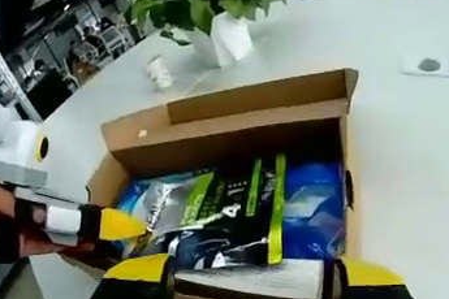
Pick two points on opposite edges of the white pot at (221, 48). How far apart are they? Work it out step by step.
Real span ≈ 13.9 cm
Opposite edges: (199, 54), (247, 26)
Span in pixels = √((247 - 199)² + (54 - 26)²) = 56 px
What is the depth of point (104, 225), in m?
0.209
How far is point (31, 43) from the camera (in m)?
4.324
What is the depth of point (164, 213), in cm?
24.3
